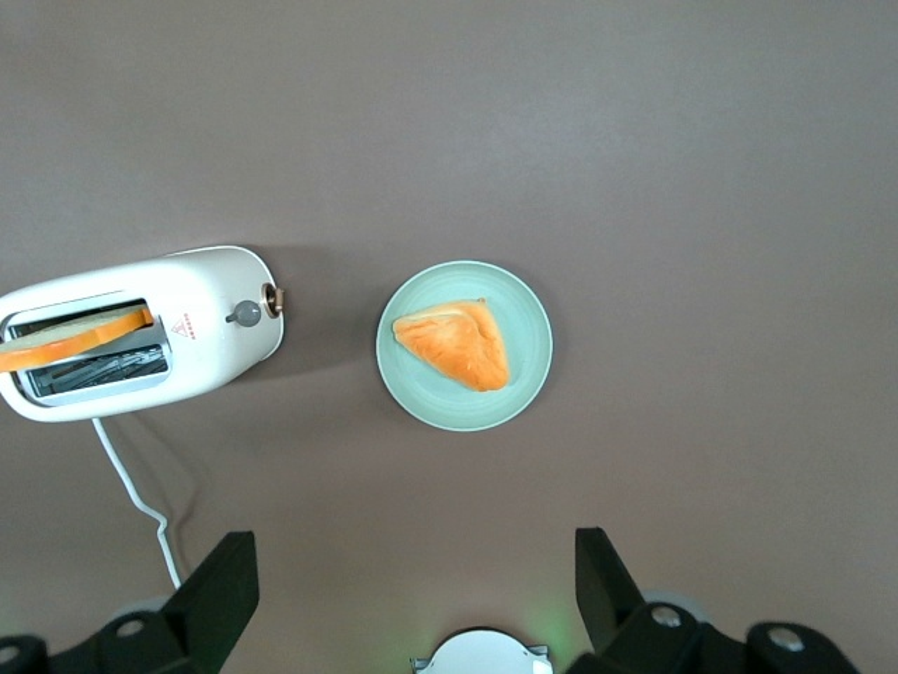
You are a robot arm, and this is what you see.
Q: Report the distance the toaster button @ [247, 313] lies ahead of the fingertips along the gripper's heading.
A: About 0.340 meters
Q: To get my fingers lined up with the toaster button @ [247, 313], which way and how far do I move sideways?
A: Left by 0.180 meters
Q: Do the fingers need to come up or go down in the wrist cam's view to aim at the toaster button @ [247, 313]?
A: Up
